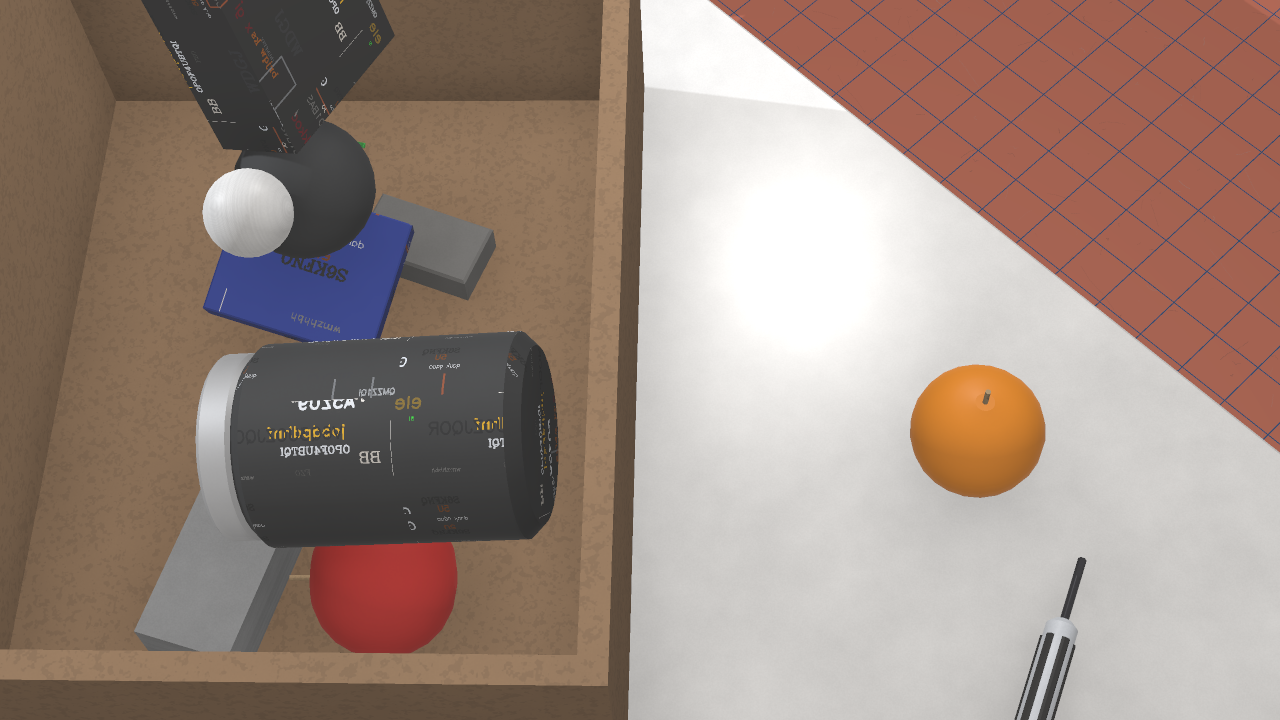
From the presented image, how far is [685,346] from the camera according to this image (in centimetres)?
94.3

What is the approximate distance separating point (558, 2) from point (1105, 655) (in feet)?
1.36

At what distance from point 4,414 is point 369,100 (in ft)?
0.89

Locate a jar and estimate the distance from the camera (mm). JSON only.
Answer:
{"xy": [380, 441], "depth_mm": 752}

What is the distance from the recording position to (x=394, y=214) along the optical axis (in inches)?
37.86

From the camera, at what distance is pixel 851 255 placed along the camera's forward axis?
0.97m

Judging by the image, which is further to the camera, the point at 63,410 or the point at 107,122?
the point at 107,122

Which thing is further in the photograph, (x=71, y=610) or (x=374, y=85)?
(x=374, y=85)

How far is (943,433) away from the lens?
859 millimetres

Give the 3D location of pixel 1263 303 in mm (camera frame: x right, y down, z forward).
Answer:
(560, -51, 1686)

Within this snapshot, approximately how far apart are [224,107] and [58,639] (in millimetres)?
259

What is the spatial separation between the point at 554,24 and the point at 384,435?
0.30 m

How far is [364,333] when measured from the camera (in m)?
0.92

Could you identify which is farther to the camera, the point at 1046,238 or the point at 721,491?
the point at 1046,238

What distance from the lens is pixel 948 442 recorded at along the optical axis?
0.86 metres

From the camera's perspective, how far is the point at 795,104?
3.327 feet

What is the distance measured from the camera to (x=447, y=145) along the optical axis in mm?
1004

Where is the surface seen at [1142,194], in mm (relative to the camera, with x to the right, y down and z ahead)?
(467, -154, 1747)
